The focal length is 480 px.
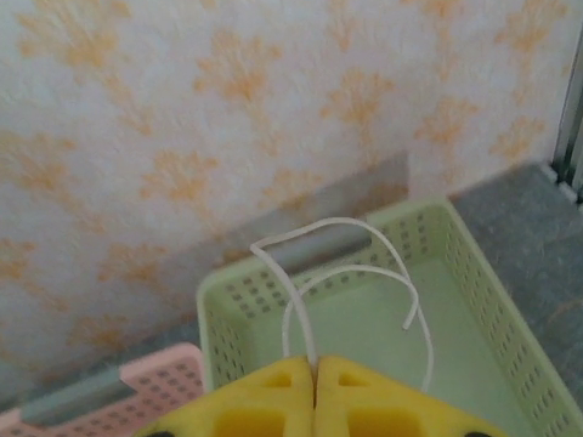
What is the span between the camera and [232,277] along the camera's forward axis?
0.376m

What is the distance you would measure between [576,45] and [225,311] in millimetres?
362

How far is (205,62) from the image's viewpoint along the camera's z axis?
28.6 cm

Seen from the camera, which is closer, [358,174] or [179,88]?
[179,88]

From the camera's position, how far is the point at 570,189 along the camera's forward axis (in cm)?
45.0

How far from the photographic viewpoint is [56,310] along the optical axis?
1.339 feet

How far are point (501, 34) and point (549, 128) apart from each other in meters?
0.148

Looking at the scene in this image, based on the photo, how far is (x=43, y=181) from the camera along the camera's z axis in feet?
1.026

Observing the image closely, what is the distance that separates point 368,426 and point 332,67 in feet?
0.915

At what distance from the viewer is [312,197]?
16.03 inches

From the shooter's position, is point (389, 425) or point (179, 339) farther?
point (179, 339)

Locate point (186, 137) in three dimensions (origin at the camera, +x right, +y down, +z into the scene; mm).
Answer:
(-71, -55, 323)

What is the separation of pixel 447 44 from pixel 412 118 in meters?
0.065

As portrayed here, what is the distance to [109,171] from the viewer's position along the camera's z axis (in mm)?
324

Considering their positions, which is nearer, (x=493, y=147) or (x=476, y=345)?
(x=476, y=345)

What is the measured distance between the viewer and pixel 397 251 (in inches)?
15.78

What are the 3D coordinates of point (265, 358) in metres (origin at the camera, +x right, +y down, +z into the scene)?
(-0.022, 0.120, 0.413)
